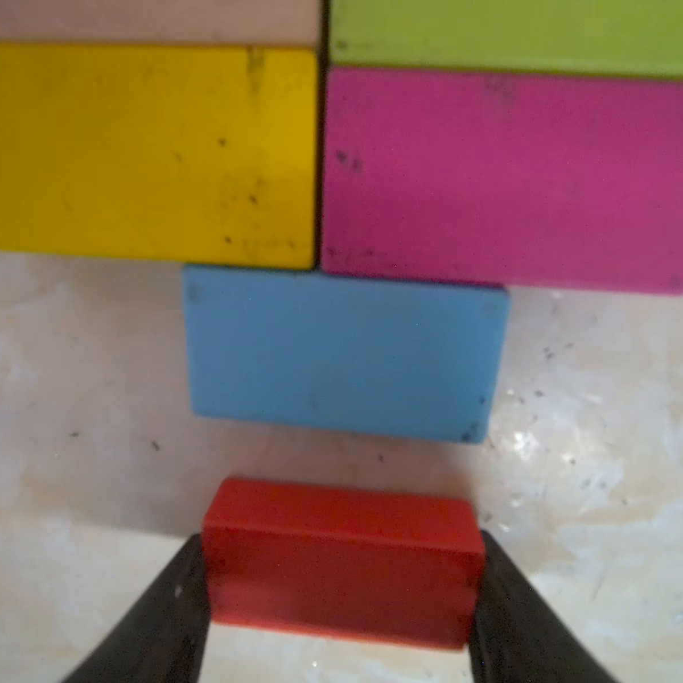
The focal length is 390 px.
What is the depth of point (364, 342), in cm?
6.9
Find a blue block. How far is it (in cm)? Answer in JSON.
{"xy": [312, 349], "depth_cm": 7.0}
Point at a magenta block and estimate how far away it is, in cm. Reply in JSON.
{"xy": [506, 179], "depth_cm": 5.9}
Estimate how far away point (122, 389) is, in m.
0.091
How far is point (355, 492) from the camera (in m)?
0.092
